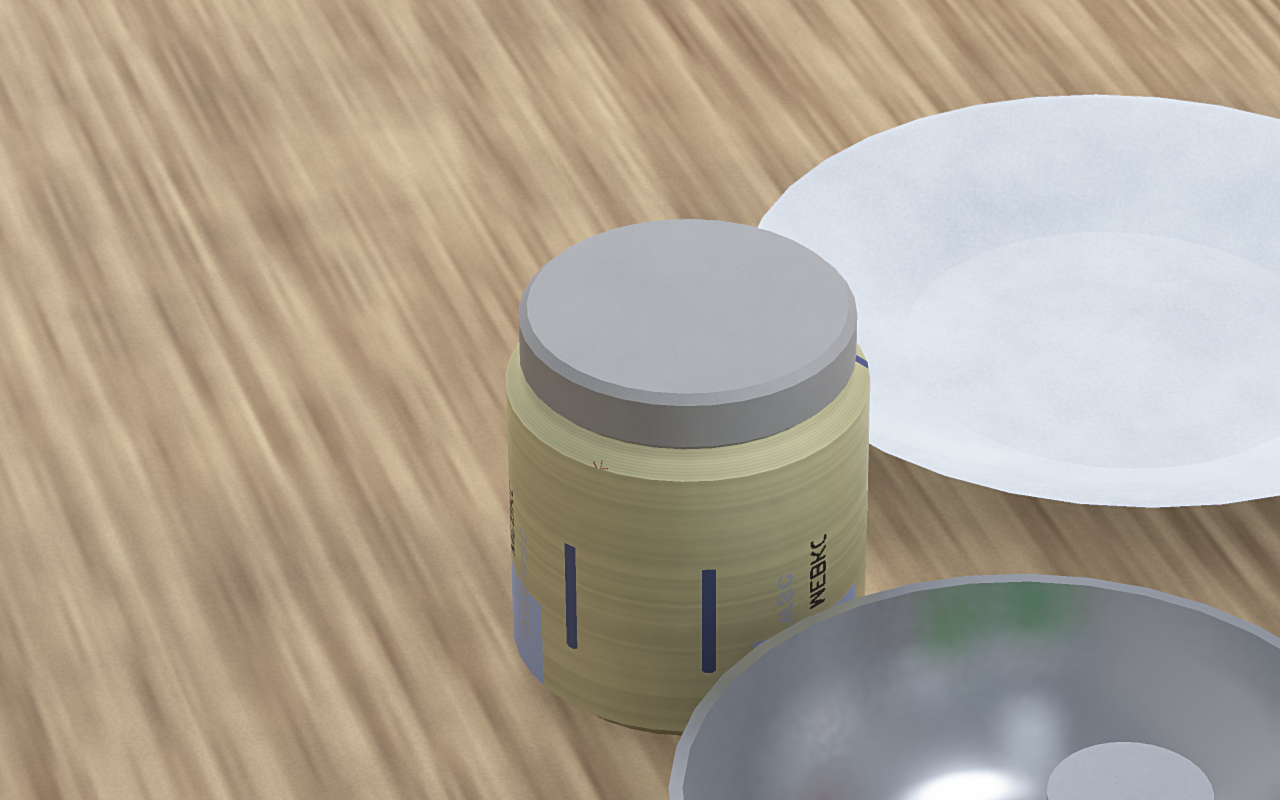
**Question:** i need the depth for the jar seen at (x=680, y=461)
[1] 173.3 cm [2] 99.0 cm [3] 56.6 cm
**Answer:** [2] 99.0 cm

**Question:** Now find how far the spot at pixel (x=1114, y=210) is from the jar seen at (x=680, y=461).
[1] 14.2 cm [2] 7.6 cm [3] 4.1 cm [4] 26.4 cm
**Answer:** [4] 26.4 cm

**Question:** Would you say the spot at pixel (x=564, y=685) or the spot at pixel (x=911, y=13) is farther from the camera?
[1] the spot at pixel (x=564, y=685) [2] the spot at pixel (x=911, y=13)
**Answer:** [2] the spot at pixel (x=911, y=13)

**Question:** Find the real distance, not the image one, between the spot at pixel (x=911, y=13) and the spot at pixel (x=564, y=685).
[1] 105.4 cm [2] 35.2 cm [3] 60.9 cm
**Answer:** [2] 35.2 cm

**Question:** Quick one: the spot at pixel (x=726, y=400) or the spot at pixel (x=494, y=397), which is farther out from the camera?
[1] the spot at pixel (x=726, y=400) [2] the spot at pixel (x=494, y=397)
**Answer:** [2] the spot at pixel (x=494, y=397)

**Question:** What's the length of the vector from the spot at pixel (x=726, y=400) to the spot at pixel (x=500, y=423)?
[1] 17.1 cm [2] 7.8 cm
**Answer:** [1] 17.1 cm

**Question:** How far is the spot at pixel (x=494, y=397) located from the spot at pixel (x=1262, y=37)?
[1] 28.8 cm [2] 57.1 cm [3] 14.6 cm [4] 7.4 cm
**Answer:** [1] 28.8 cm

**Question:** I'm checking: the spot at pixel (x=1262, y=37) further than 320 cm from the camera?
[1] Yes [2] No
**Answer:** [2] No

